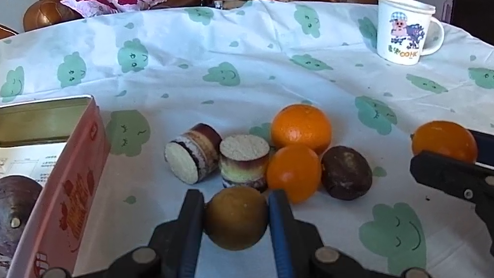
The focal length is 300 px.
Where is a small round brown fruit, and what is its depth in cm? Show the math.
Location: (234, 215)
Opposite edges: (235, 186), (235, 250)
Size in pixels = 250 − 186 = 64 px
True size ≈ 2.5 cm
Depth = focal length × true size ÷ size in pixels = 300 × 2.5 ÷ 64 = 11.7 cm
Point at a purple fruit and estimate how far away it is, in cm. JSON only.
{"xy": [8, 200], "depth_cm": 12.3}
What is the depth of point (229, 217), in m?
0.108
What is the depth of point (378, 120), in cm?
26.3
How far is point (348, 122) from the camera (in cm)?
27.1
